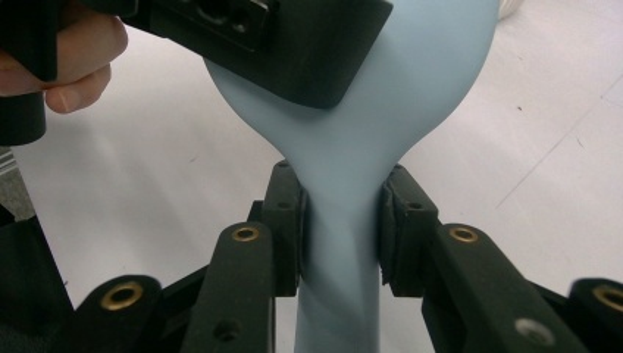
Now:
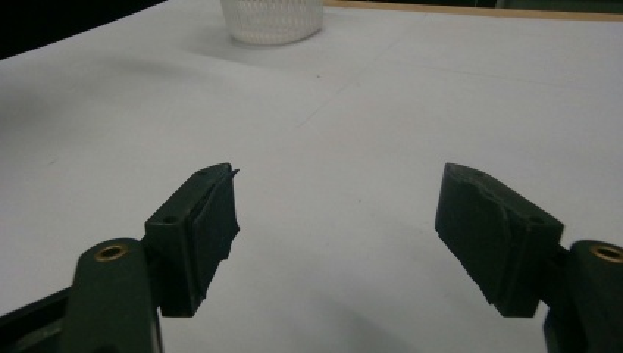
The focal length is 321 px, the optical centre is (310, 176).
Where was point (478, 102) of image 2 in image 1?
out of view
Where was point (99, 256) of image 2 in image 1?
on the gripper
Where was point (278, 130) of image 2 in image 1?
[471, 198]
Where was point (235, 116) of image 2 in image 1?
[410, 152]
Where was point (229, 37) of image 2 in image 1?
out of view
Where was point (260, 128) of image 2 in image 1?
[447, 187]
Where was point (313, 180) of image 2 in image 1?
hidden
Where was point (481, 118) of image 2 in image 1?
out of view
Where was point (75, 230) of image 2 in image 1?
hidden
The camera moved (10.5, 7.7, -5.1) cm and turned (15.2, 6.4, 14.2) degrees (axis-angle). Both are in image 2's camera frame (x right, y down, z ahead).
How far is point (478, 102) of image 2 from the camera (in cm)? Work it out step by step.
Same point in image 1: out of view, so can't triangulate
Estimated depth: about 23.9 cm
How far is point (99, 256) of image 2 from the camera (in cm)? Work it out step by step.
Same point in image 1: it moves with the camera, so can't triangulate
Estimated depth: about 6.5 cm
